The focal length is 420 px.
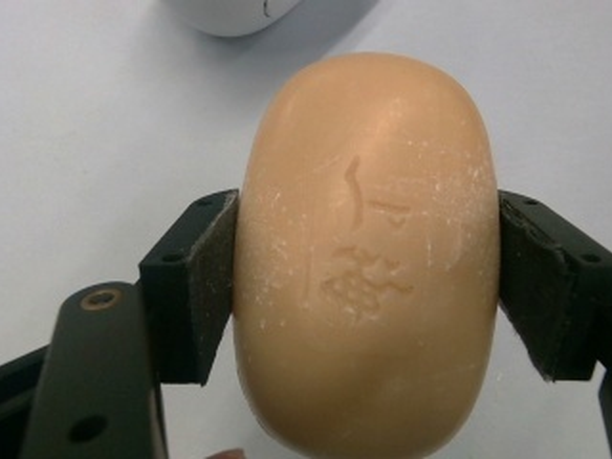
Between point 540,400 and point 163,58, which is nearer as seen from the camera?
point 540,400

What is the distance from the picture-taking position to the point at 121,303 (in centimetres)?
7.3

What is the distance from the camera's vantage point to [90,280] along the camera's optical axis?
194 millimetres

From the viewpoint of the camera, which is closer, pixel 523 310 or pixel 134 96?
pixel 523 310

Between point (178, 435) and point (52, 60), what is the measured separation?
0.642ft

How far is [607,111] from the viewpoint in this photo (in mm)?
196

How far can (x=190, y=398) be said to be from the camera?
17.9 centimetres

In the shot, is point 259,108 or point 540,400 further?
point 259,108

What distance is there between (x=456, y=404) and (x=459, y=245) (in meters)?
0.03

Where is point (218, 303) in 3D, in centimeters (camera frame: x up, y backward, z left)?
(-1.5, -8.7, 1.8)

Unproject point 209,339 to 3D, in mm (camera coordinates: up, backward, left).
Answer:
(-22, -83, 19)

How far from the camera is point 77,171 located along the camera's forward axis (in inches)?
8.16

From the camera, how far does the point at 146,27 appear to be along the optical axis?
225 mm

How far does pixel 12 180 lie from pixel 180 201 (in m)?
0.08

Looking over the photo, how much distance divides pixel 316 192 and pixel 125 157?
159 millimetres

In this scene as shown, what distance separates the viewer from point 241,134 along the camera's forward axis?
20.6 centimetres

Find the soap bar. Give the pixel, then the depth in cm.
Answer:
[366,259], 7.5 cm

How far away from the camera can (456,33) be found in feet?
0.69
